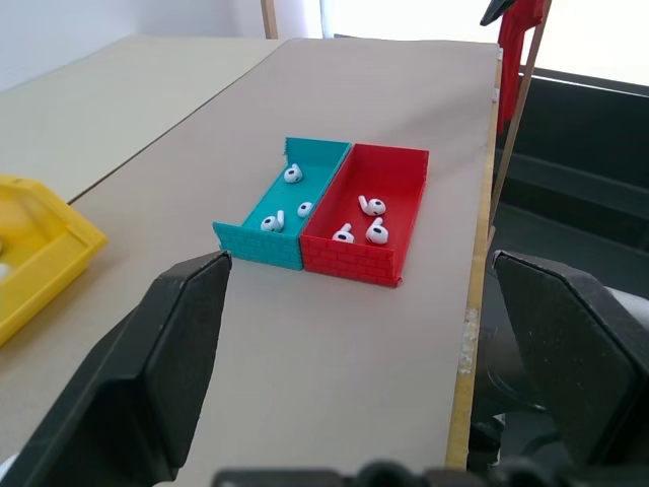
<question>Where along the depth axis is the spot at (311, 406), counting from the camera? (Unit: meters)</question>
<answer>The camera is 0.227m from the spot at (311, 406).</answer>
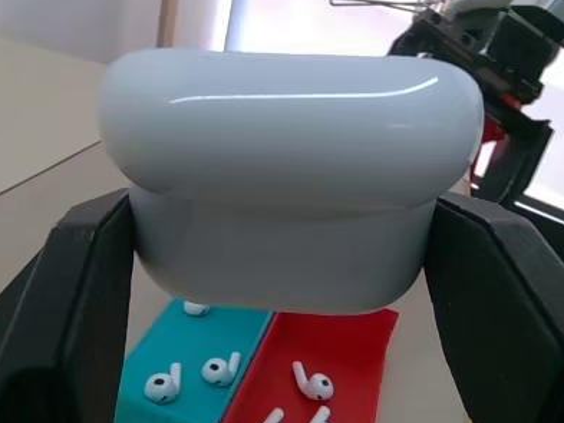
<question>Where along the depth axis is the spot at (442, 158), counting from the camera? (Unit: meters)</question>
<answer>The camera is 0.080m from the spot at (442, 158).</answer>
